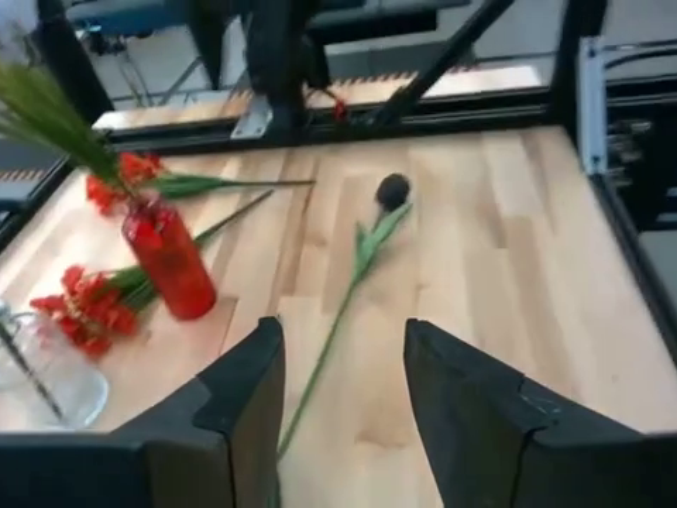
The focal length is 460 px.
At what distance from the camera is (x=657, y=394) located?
0.339 meters

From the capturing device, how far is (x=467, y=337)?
0.394 metres

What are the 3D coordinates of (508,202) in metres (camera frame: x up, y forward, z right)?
(0.056, 0.509, 0.183)

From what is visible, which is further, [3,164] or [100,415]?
[3,164]

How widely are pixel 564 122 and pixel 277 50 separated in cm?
36.6

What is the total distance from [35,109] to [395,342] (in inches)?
12.44

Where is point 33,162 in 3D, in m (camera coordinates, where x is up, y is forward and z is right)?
(0.564, 2.675, -1.887)

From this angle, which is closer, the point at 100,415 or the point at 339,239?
the point at 100,415

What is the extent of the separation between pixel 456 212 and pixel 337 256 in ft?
0.455

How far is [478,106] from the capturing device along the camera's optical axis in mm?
634

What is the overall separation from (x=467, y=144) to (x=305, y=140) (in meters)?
0.220

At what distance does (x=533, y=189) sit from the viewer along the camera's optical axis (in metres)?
0.516

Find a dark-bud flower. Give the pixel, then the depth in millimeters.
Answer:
(392, 189), 507 millimeters

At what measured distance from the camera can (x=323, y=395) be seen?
37.1 centimetres

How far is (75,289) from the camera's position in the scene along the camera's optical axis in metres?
0.449

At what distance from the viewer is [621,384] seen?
0.348 m

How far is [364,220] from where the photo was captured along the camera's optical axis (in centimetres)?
51.9

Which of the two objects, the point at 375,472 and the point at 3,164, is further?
the point at 3,164
